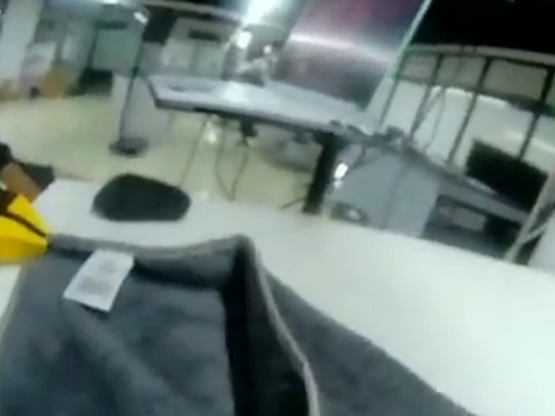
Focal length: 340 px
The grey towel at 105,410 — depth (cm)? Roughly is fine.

12 cm.

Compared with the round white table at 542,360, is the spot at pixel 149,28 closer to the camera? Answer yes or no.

No.

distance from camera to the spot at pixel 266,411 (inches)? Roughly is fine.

6 in.

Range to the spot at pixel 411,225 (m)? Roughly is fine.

2.02 m.

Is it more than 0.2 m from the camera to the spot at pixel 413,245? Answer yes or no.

Yes.

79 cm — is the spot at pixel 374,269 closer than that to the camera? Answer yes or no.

Yes.

